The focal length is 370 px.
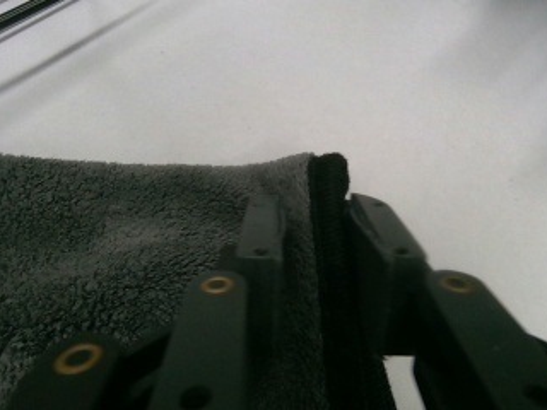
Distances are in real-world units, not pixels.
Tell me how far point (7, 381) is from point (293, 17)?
0.571ft

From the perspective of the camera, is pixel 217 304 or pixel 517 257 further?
pixel 517 257

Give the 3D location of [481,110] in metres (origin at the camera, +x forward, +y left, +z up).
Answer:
(0.169, -0.096, 0.044)

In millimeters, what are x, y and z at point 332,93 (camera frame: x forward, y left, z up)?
(162, -26, 49)

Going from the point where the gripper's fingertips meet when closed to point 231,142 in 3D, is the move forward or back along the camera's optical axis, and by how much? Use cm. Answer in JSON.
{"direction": "forward", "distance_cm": 3.2}

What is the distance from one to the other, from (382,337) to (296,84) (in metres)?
0.118

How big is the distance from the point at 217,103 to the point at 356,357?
0.111 meters

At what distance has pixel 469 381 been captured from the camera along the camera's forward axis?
0.051m

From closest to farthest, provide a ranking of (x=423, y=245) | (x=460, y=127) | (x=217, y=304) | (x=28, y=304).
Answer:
(x=217, y=304) → (x=28, y=304) → (x=423, y=245) → (x=460, y=127)

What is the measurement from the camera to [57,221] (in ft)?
0.317

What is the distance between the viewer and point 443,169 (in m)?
0.154

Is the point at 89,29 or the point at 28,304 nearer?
the point at 28,304

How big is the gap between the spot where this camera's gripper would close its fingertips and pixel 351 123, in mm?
64

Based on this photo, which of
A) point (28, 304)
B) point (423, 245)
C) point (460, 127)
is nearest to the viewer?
point (28, 304)

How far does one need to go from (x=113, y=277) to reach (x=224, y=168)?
43 mm

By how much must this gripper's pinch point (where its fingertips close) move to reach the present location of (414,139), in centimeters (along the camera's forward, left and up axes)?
(4.4, -5.0, 3.6)

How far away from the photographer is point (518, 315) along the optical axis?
0.133 m

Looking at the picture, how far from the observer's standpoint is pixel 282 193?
4.02 inches

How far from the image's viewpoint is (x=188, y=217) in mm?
100

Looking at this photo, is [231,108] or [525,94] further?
[525,94]

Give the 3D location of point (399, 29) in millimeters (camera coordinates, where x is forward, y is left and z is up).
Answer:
(183, -63, 87)

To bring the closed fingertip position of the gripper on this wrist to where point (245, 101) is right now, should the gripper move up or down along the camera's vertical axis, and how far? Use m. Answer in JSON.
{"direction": "up", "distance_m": 0.050}

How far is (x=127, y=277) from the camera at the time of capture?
0.092 metres

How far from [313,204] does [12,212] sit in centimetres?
7.8

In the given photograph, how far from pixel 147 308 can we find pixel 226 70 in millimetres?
108

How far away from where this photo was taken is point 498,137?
0.539 ft

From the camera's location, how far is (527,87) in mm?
179
